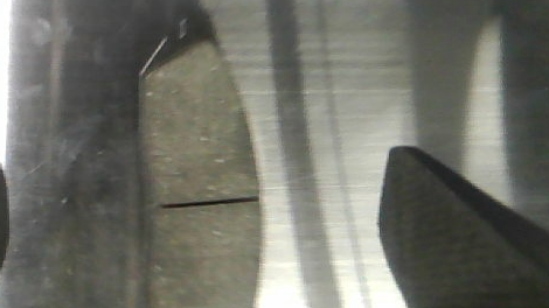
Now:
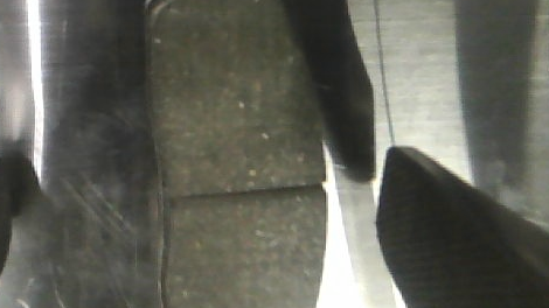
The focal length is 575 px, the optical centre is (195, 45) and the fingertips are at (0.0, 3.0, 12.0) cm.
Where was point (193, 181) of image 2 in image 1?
[171, 193]
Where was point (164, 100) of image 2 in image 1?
[152, 135]
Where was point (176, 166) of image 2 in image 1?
[159, 181]
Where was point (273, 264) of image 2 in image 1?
[226, 257]
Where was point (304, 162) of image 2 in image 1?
[246, 180]
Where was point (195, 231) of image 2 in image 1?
[171, 230]
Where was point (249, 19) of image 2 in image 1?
[209, 81]
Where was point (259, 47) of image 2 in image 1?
[216, 99]
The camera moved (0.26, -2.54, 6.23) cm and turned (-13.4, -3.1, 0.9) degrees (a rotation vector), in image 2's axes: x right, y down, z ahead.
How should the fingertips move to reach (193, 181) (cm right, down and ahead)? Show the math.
In image 1: (171, 193)
Lens distortion: small
With the camera's turn undone = (171, 193) rotated by (13.4, 3.1, -0.9) degrees = (204, 55)
Shift in y = 55 - 181 = -126 px
Pixels from centre = 55 - 45 = 10 px
Depth = (focal length * move down - pixels from centre * move ahead) / shift = (575 * (-2.54) - 10 * 6.23) / (-126) = (-1460.5 - 62.3) / (-126) = -1522.8 / (-126) = 12.1 cm
Right of the camera = (x - centre x) * depth / focal length = (193 - 195) * 12.1 / 575 = 0.0 cm
Down from the camera = (y - centre y) * depth / focal length = (181 - 45) * 12.1 / 575 = 2.9 cm
From the fingertips = (right, down, depth) - fingertips = (0.0, 2.9, 12.1) - (0.0, 3.0, 12.0) = (0.0, -0.1, 0.1) cm
Between the fingers? yes
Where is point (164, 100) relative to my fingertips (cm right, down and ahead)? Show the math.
In image 1: (152, 135)
Lens distortion: small
With the camera's turn undone = (152, 135) rotated by (13.4, 3.1, -0.9) degrees = (184, 0)
Shift in y = 0 - 100 = -100 px
Pixels from centre = 0 - 45 = -45 px
Depth = (focal length * move down - pixels from centre * move ahead) / shift = (575 * (-2.54) - (-45) * 6.23) / (-100) = (-1460.5 - (-280.35)) / (-100) = -1180.15 / (-100) = 11.8 cm
Right of the camera = (x - centre x) * depth / focal length = (164 - 195) * 11.8 / 575 = -0.6 cm
Down from the camera = (y - centre y) * depth / focal length = (100 - 45) * 11.8 / 575 = 1.1 cm
From the fingertips = (right, down, depth) - fingertips = (-0.6, 1.1, 11.8) - (0.0, 3.0, 12.0) = (-0.6, -1.9, -0.2) cm
Between the fingers? no
